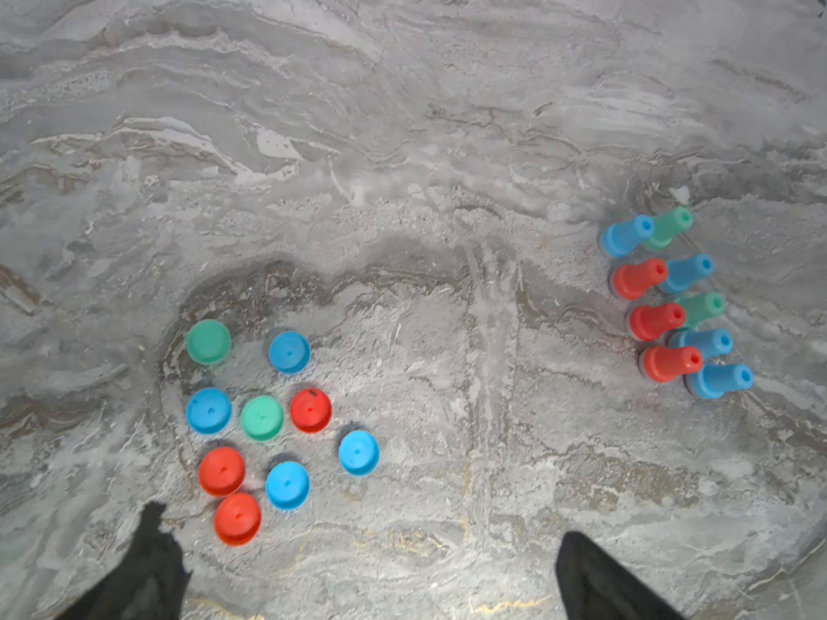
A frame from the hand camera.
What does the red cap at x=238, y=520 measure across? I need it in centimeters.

2.7 cm.

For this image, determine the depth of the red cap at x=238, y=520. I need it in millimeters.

232 mm.

